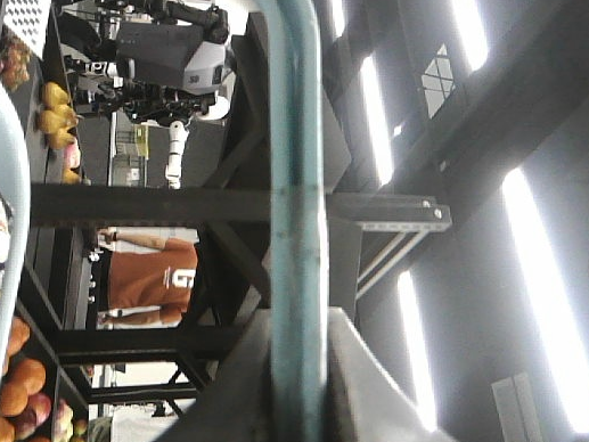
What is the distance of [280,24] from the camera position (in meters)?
0.09

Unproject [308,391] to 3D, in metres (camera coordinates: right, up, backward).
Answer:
(0.002, -0.026, -0.085)

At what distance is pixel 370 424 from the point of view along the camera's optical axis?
0.237 ft

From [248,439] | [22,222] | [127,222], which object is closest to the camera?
[248,439]

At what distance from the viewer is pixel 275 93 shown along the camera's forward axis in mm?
89

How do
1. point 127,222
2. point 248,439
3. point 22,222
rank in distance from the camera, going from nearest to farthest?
point 248,439
point 22,222
point 127,222

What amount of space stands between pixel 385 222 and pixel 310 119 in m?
0.98

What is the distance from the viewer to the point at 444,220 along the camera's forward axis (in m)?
1.09

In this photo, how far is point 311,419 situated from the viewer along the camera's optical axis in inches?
3.30

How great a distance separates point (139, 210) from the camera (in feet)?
3.18

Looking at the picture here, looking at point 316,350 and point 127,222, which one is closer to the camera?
point 316,350

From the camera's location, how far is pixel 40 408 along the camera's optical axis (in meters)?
1.46

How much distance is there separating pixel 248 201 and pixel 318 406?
94.7 cm

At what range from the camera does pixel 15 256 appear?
0.24m

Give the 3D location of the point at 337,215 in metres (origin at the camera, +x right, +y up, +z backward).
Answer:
(0.081, 0.009, -1.045)

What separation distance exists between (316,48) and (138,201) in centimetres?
92.7

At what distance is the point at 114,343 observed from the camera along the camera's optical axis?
175.0cm

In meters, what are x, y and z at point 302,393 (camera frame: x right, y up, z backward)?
(0.001, -0.026, -0.084)

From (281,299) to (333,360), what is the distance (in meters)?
0.01

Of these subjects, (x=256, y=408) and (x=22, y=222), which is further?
(x=22, y=222)

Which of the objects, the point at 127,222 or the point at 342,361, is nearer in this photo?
the point at 342,361

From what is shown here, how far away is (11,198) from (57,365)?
1.64m
